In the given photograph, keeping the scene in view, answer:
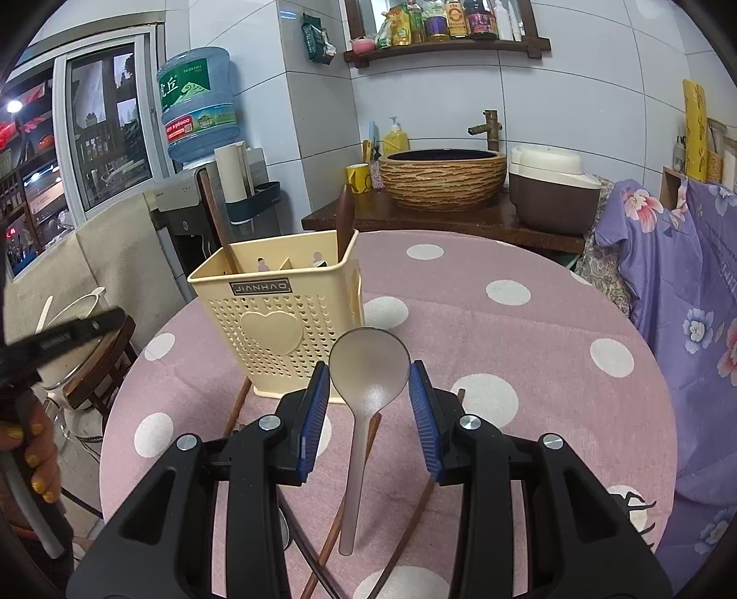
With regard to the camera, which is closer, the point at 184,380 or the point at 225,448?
the point at 225,448

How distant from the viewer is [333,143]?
91.6cm

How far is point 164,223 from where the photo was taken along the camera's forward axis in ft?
2.713

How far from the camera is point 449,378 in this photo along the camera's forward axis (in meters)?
0.278

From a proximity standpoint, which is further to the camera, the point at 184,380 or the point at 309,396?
the point at 184,380

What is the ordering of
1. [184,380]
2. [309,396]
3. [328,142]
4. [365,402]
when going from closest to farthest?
[309,396]
[365,402]
[184,380]
[328,142]

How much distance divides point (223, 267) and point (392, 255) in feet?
1.129

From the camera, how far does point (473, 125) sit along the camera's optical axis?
84.9cm

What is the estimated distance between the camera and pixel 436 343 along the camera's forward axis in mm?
325

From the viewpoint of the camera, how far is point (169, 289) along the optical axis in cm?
89.9

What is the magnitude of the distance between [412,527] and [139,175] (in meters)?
1.229

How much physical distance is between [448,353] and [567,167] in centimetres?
47.3

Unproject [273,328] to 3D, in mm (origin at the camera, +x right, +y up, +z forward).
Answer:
(-78, -26, 222)

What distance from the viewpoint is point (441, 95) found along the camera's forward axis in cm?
82.9

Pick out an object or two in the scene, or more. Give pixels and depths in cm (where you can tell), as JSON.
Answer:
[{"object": "cream perforated utensil holder", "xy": [281, 318], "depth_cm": 21.4}, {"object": "yellow mug", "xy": [358, 178], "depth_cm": 98.2}, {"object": "woven basin", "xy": [442, 178], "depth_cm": 62.6}, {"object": "translucent grey spoon", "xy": [369, 369], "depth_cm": 12.4}, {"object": "purple floral cloth", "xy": [691, 286]}, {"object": "rice cooker", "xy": [553, 191], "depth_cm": 47.0}]

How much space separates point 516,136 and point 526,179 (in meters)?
0.490

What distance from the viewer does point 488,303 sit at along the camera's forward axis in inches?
14.70

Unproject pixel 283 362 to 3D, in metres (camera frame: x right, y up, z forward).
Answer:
(-0.079, -0.061, 0.250)
